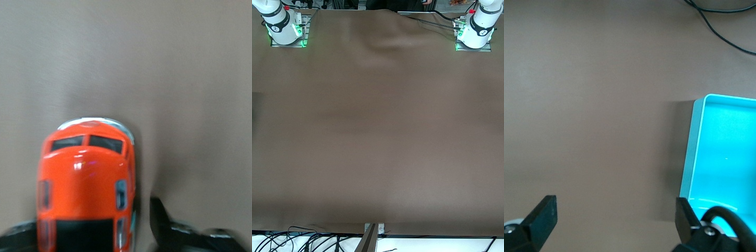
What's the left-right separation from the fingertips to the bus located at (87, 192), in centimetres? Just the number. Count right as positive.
-0.4
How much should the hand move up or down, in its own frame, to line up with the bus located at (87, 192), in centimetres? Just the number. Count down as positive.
-4.0
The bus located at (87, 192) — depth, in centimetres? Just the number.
9.1
